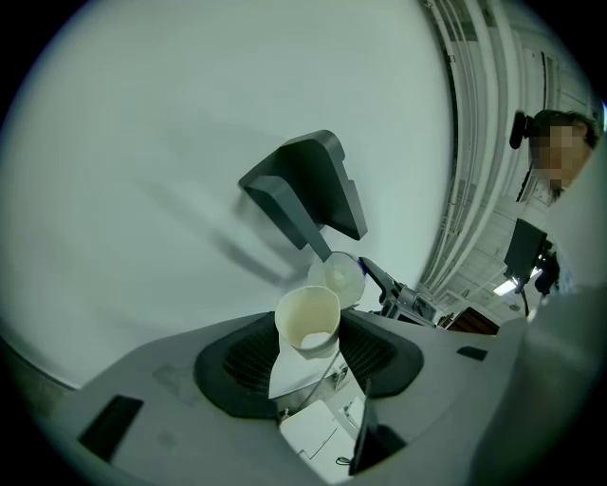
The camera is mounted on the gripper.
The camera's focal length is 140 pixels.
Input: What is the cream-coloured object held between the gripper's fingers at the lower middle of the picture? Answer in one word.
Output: Cup
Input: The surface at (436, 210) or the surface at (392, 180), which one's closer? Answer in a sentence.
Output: The nearer one is the surface at (392, 180).
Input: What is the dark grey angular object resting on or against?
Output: It is against a plain white surface.
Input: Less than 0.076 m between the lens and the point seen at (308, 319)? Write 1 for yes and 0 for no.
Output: 0
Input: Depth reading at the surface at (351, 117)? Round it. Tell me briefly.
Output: 0.21 m.
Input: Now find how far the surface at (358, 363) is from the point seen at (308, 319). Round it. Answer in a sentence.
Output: The distance is about 0.05 m.
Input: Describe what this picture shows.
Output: A wide-angle view from a gripper shows its dark fingers near a pale round container, with a dark grey angular stand on a white surface and a person off to the right.
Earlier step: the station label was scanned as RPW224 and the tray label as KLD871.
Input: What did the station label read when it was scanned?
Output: The station label read RPW224.
